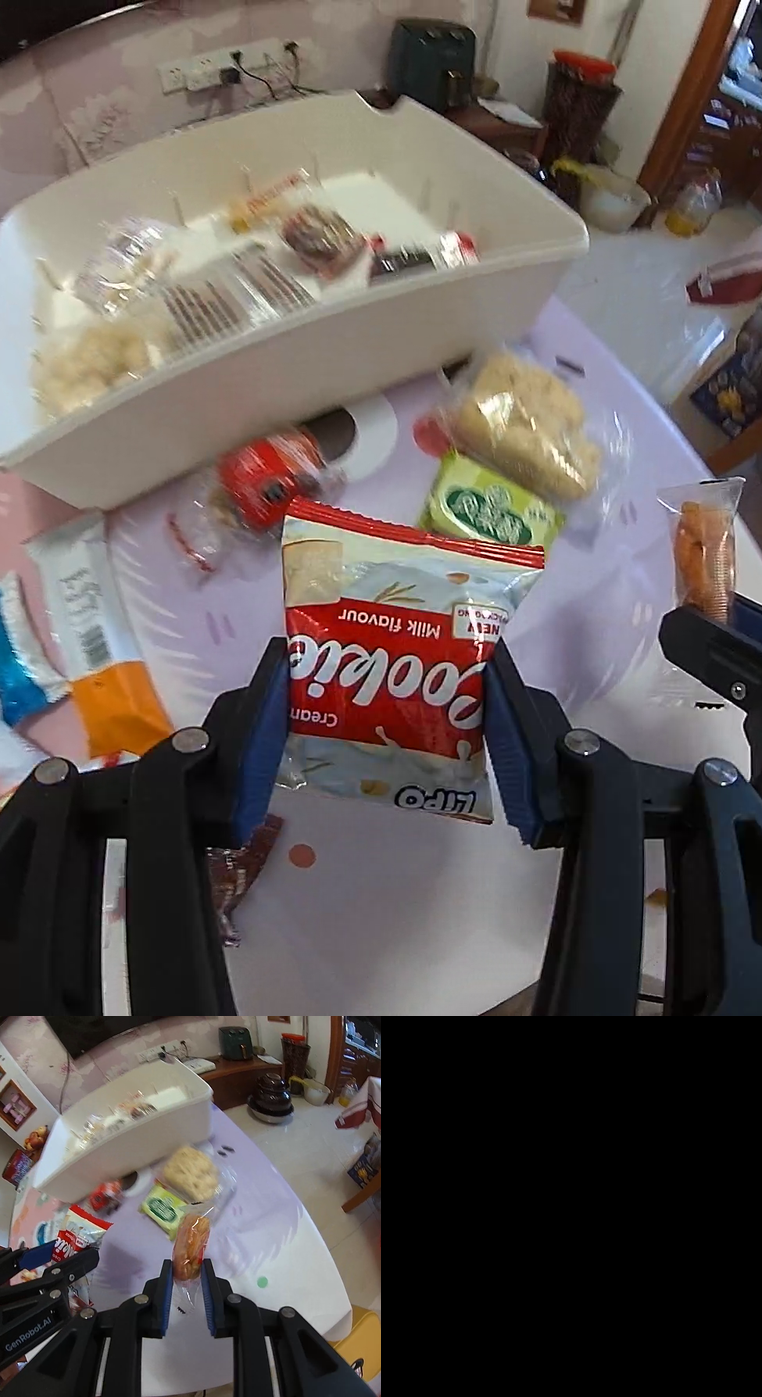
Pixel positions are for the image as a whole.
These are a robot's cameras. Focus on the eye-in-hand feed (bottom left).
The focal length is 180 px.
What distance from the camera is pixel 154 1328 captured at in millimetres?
62

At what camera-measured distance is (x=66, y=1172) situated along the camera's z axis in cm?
21.1

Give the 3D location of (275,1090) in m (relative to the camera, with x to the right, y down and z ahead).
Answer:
(0.558, -0.763, 0.897)

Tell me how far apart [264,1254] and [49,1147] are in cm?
42.1

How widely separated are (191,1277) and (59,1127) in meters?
0.441

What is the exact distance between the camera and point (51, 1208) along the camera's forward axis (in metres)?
0.305

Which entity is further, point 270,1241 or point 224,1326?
point 270,1241

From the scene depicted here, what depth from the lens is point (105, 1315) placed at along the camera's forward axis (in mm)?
62

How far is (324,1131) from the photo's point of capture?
99.6cm

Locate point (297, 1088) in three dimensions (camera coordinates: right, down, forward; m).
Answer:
(0.955, -1.071, 1.129)

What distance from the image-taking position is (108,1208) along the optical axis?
25.7 cm

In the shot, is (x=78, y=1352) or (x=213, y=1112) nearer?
(x=78, y=1352)

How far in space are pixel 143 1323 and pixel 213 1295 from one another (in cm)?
3.5

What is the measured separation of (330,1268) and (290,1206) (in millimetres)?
92

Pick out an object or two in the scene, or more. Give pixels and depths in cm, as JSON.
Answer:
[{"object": "purple table", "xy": [259, 1227], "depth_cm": 19.5}]

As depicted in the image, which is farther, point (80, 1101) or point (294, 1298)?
point (80, 1101)

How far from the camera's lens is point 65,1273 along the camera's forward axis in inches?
3.81

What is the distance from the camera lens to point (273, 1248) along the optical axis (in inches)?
7.14
